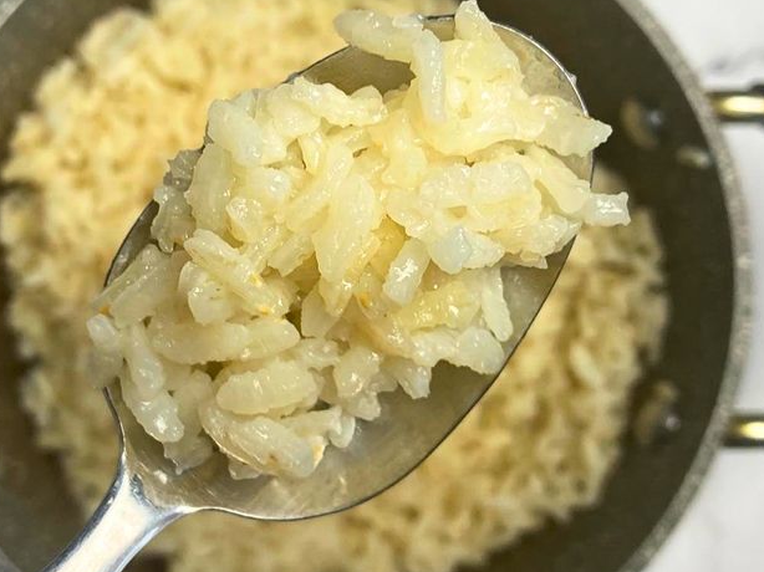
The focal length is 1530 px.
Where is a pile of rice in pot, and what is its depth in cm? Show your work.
Location: (122, 169)
Edges: (52, 70), (565, 517)
Span in the image = sqrt((565 - 52)**2 + (517 - 70)**2) = 680 px
Physical span ~ 17.0 cm
Depth = focal length * physical span / span in the image = 1530 * 17.0 / 680 = 38.2 cm
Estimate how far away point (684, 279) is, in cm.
37.8
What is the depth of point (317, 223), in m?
0.282
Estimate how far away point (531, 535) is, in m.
0.383
